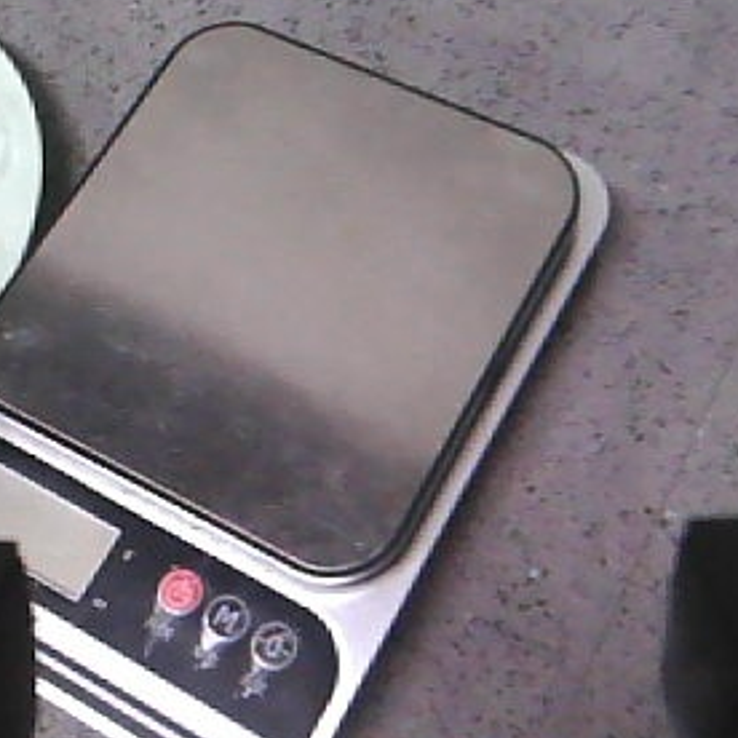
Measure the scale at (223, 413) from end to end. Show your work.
Actual size ≈ 19.7 cm
Endpoints: (51, 702), (383, 79)
Size in the image = √((383 − 51)² + (702 − 79)²) = 706 px
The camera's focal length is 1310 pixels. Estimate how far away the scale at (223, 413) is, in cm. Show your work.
Distance = focal length × actual size / size in the image = 1310 × 19.7 / 706 = 36.6 cm
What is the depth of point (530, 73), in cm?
43.5
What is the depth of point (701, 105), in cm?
42.3
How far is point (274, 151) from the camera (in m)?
0.387
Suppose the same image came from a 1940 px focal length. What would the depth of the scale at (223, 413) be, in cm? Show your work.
Distance = focal length × actual size / size in the image = 1940 × 19.7 / 706 = 54.1 cm
